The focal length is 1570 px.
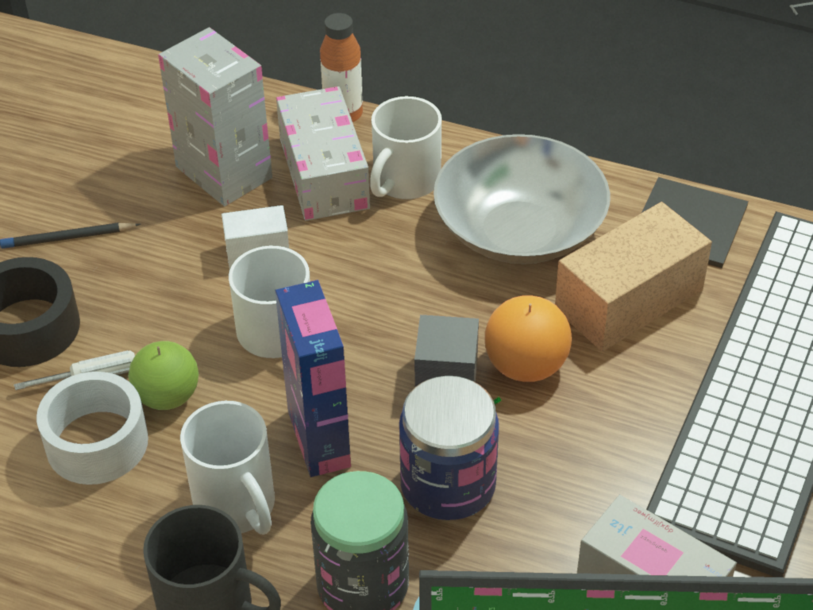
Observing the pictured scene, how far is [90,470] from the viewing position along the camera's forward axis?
1428mm

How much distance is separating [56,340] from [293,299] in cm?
30.1

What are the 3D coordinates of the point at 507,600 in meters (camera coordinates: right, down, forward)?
(0.073, 0.214, 1.137)

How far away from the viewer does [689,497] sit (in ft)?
4.608

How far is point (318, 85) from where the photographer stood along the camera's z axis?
9.119ft

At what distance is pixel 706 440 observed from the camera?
4.762ft

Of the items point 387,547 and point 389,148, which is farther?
point 389,148

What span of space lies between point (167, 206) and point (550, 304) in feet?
1.490

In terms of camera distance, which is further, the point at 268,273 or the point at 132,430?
the point at 268,273

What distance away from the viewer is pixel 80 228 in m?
1.656

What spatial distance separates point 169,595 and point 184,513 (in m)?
0.074

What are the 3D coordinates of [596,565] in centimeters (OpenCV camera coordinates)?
(15.9, 21.8, 131.6)

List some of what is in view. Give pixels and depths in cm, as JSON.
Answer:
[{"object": "box", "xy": [217, 115], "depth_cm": 160.0}]

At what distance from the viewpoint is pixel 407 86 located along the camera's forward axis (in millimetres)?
2774

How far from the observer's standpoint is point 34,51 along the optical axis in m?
1.876

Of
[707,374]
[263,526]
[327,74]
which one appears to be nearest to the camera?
[263,526]

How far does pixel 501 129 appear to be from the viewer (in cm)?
269.4

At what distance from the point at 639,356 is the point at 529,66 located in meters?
1.355
